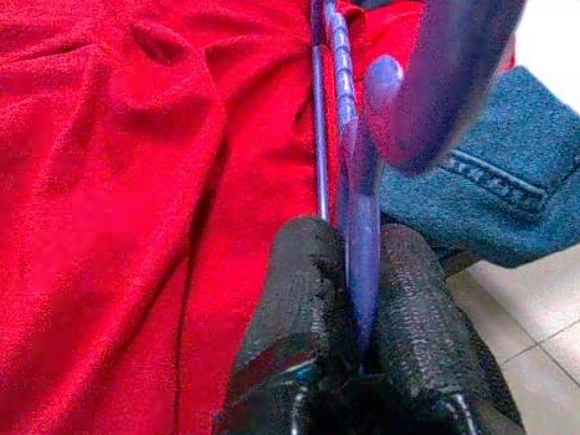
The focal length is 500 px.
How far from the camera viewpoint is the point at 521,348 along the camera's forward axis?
2.945 ft

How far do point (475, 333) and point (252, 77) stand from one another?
0.160 meters

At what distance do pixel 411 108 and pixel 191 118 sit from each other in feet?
0.497

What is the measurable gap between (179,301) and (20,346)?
0.162ft

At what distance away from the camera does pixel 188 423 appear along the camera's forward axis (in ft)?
0.544

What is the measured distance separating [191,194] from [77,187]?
0.043 m

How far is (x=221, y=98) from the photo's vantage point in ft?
0.639

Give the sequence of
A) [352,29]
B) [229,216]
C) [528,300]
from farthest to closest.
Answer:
[528,300] → [352,29] → [229,216]

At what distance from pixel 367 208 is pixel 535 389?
0.924 metres

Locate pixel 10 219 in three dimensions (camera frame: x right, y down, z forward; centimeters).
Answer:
(-9.9, 0.1, 18.1)

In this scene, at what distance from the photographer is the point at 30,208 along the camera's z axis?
0.595 feet

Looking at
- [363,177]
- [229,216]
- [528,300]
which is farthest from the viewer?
[528,300]

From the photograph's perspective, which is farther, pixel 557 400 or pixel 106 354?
pixel 557 400

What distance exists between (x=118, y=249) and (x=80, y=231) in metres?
0.016

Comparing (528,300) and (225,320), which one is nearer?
(225,320)

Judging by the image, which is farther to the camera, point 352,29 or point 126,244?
point 352,29

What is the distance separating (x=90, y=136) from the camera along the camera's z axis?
0.193 meters

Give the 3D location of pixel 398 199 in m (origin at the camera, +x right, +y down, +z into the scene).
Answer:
(0.040, -0.007, 0.184)

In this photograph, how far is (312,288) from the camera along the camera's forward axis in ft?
0.216

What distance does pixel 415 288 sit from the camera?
0.221ft

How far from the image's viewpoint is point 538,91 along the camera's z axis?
186 millimetres

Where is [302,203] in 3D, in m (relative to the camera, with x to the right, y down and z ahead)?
(0.005, -0.005, 0.188)

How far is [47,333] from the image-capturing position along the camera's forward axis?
0.161m
